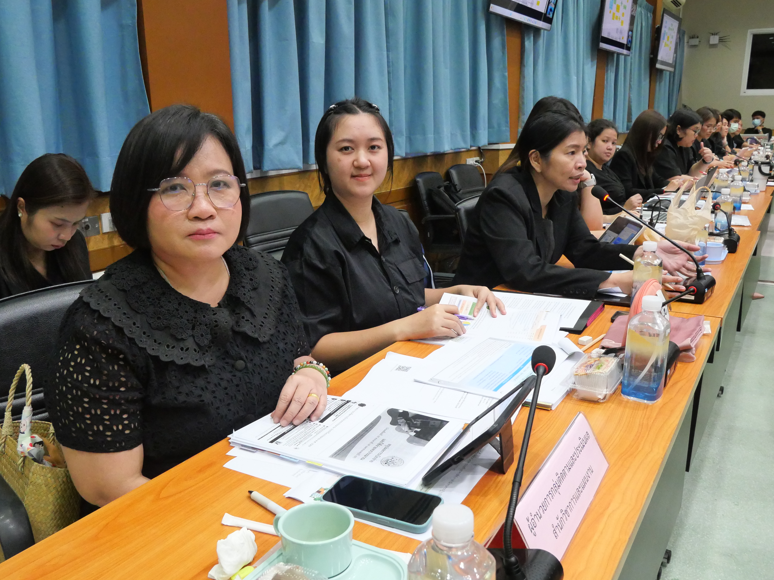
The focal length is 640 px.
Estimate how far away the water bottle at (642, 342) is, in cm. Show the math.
Endpoints: (652, 295), (640, 401)
Actual span ≈ 19.3 cm
Span in pixels = √((652 - 640)² + (401 - 295)²) = 107 px
Depth = focal length × actual span / span in pixels = 640 × 19.3 / 107 = 115.4 cm
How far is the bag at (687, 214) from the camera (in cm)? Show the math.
Endpoints: (692, 186), (692, 244)
Actual span ≈ 22.9 cm
Span in pixels = 244 - 186 = 58 px
Depth = focal length × actual span / span in pixels = 640 × 22.9 / 58 = 252.7 cm
